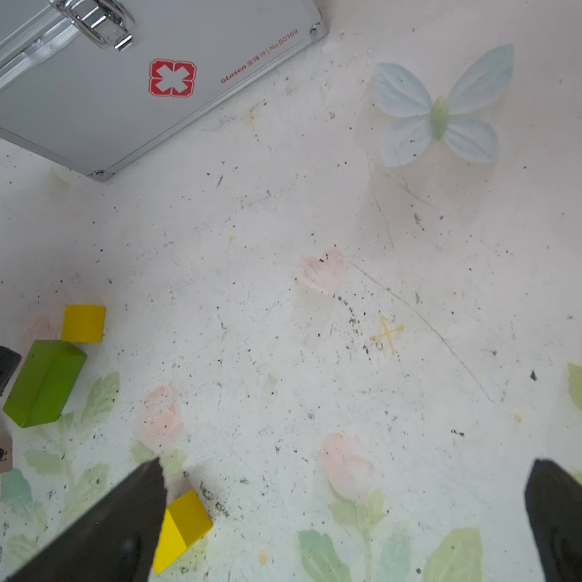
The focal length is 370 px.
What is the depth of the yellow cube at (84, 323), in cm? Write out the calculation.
Real size: about 3.3 cm
Edges: (64, 322), (104, 325)
Apparent size = sqrt((104 - 64)^2 + (325 - 322)^2) = 40 px
Depth = focal length * real size / apparent size = 370 * 3.3 / 40 = 30.5 cm
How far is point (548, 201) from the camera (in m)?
0.249
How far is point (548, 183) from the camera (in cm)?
25.1
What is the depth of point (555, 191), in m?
0.249
